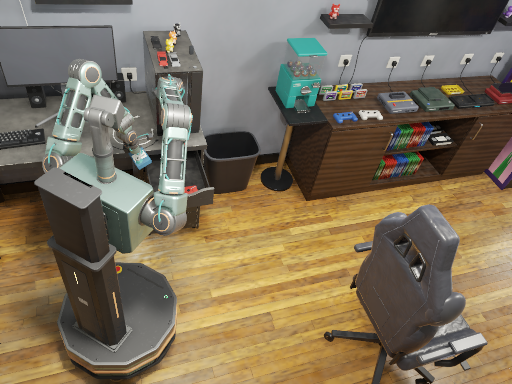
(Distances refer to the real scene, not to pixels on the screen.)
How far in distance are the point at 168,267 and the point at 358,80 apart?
1849 millimetres

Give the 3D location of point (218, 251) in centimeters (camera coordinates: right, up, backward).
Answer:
(-24.1, -38.2, -272.7)

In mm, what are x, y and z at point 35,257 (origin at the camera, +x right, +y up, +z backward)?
(-1303, -387, -2512)

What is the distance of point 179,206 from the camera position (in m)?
1.481

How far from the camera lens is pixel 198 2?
7.505 ft

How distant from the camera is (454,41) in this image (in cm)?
307.3

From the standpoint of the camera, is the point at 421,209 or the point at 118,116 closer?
the point at 118,116

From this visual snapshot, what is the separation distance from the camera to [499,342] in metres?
2.562

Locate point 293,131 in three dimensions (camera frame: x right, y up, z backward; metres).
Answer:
(0.282, 0.455, -3.196)

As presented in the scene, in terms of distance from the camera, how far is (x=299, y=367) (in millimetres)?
2284

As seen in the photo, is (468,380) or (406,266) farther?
(468,380)

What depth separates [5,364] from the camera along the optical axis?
2.087m

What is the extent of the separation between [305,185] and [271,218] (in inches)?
14.68

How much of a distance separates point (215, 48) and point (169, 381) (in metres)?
1.853

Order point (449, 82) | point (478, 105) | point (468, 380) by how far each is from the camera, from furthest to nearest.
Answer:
1. point (449, 82)
2. point (478, 105)
3. point (468, 380)

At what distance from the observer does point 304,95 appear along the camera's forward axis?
2641 millimetres

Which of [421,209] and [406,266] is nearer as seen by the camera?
[421,209]

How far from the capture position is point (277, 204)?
3084 millimetres

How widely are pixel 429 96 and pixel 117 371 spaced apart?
100.87 inches

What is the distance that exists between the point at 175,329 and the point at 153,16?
5.388 ft

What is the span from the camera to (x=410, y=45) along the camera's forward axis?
116.97 inches

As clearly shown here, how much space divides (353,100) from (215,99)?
36.73 inches

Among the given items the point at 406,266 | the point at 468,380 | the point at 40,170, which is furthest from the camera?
the point at 40,170
